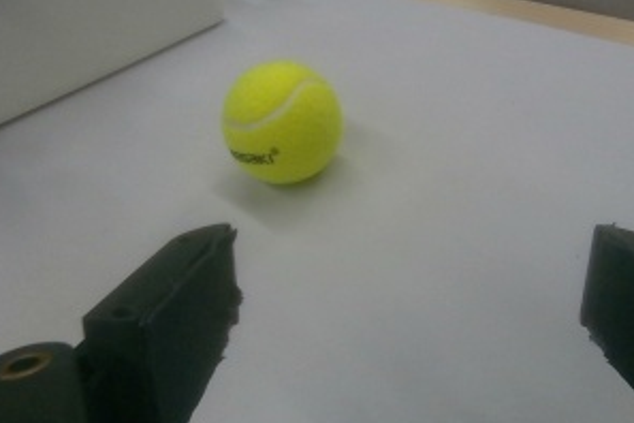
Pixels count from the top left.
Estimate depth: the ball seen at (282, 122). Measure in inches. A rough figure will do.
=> 9 in.
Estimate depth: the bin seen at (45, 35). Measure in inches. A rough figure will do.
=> 13 in.
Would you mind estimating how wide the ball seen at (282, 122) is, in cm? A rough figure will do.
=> 6 cm.
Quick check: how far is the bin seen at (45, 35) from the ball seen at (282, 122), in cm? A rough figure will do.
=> 24 cm.
